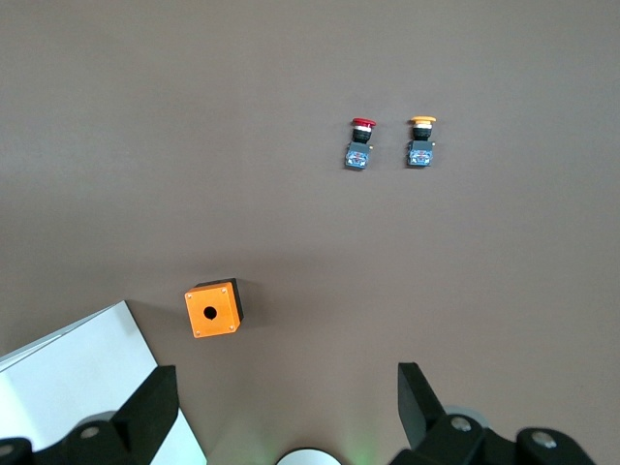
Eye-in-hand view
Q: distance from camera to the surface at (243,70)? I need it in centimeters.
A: I'd say 61.6 centimeters.
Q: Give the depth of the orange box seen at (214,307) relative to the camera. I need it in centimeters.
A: Looks like 60.9 centimeters.
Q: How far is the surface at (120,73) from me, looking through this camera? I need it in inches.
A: The camera is 24.6 inches from the surface at (120,73).
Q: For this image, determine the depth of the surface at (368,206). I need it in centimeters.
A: I'd say 63.8 centimeters.
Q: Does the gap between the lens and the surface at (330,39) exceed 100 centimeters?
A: no
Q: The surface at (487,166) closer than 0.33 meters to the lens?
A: no
